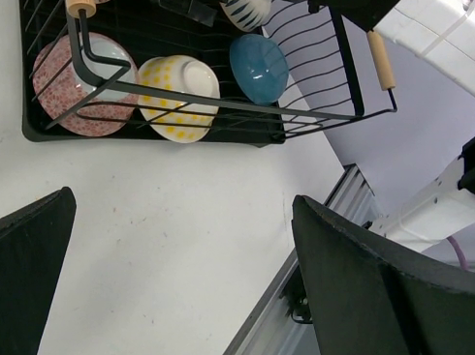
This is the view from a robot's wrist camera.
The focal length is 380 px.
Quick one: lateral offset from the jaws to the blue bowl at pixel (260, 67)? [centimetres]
Right by 9.4 cm.
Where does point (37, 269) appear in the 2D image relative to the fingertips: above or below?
Below.
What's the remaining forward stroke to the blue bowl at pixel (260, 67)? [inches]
14.9 in.
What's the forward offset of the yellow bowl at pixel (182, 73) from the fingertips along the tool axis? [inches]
11.0 in.
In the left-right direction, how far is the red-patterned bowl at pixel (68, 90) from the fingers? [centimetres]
Left by 12.1 cm.
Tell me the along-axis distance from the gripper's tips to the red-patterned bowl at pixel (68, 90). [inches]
7.8 in.
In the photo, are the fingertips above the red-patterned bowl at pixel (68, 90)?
No.
